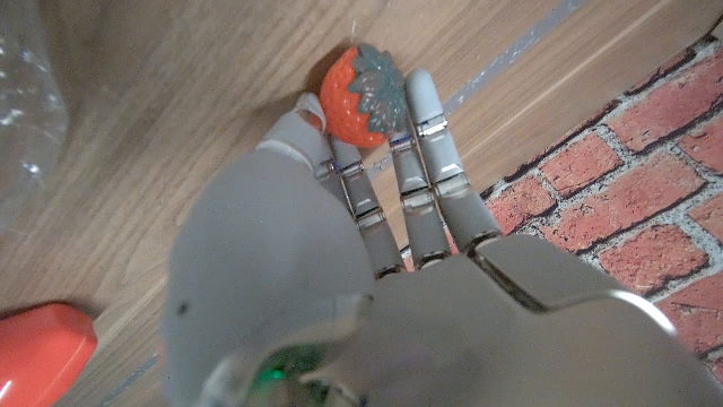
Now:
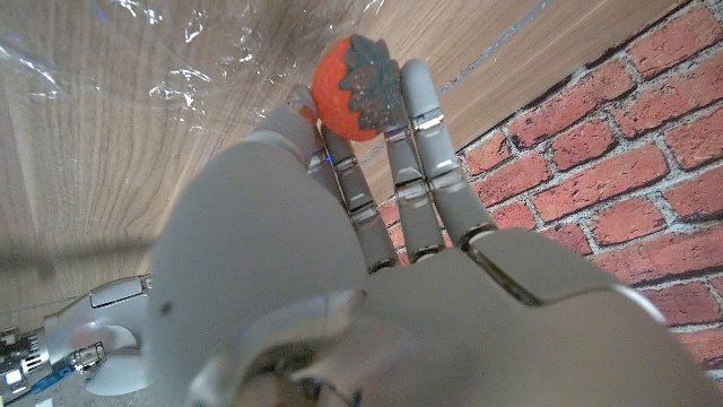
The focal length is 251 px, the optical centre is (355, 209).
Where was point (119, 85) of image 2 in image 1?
out of view
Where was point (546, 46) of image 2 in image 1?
[466, 154]
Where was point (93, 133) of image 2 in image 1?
out of view
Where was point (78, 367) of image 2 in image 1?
out of view
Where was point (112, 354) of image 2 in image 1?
out of view
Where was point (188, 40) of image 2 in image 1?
out of view
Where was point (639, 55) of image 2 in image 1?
[552, 174]
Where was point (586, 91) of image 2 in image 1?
[510, 205]
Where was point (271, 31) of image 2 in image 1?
out of view
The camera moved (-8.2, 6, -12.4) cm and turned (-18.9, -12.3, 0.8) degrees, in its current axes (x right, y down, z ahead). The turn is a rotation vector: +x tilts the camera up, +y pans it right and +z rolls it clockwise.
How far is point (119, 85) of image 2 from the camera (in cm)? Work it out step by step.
Match in image 1: out of view, so can't triangulate
Depth by eye ~ 17.1 cm
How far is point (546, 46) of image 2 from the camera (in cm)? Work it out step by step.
Match in image 1: (466, 154)
Lens distortion: small, but non-square pixels can throw off triangulation
Depth by eye ~ 33.8 cm
